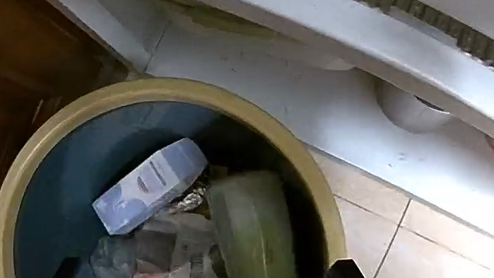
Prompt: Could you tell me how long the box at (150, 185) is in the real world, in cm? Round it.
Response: 11 cm.

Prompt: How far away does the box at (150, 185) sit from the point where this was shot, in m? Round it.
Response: The depth is 0.37 m.

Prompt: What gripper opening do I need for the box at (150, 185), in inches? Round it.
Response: My estimate is 2 in.

